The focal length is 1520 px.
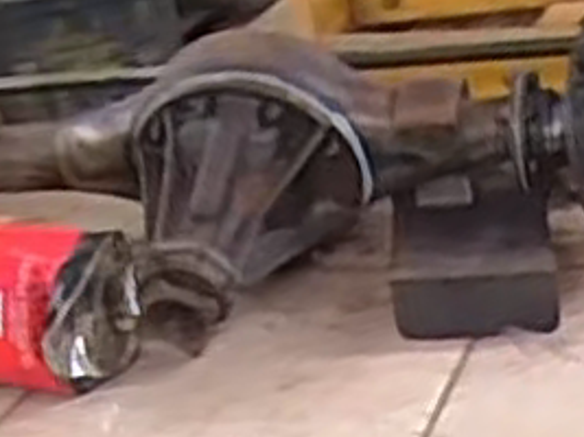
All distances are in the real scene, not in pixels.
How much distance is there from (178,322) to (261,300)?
0.103 meters

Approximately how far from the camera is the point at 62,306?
1381mm

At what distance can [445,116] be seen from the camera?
1527mm

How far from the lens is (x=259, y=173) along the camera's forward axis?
150.6 cm

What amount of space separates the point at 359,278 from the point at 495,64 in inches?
11.08

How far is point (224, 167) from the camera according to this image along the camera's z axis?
1.501m

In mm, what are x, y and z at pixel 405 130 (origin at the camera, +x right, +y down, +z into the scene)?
(117, -91, 1555)

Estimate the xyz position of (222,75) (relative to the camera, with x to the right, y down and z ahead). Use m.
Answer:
(-0.070, -0.144, 1.524)

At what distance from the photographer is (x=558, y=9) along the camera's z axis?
1980mm

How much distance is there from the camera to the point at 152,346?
148.6 centimetres

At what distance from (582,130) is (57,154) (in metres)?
0.581

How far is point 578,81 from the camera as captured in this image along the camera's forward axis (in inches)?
55.12

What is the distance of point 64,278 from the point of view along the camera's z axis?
1382 millimetres

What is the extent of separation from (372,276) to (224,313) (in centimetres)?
20.1

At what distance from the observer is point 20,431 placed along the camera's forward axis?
137.9 centimetres

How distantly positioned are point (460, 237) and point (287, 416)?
273 millimetres

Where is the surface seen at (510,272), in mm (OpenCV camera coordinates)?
(205, 50, 1421)

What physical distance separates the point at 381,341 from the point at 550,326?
0.160 metres
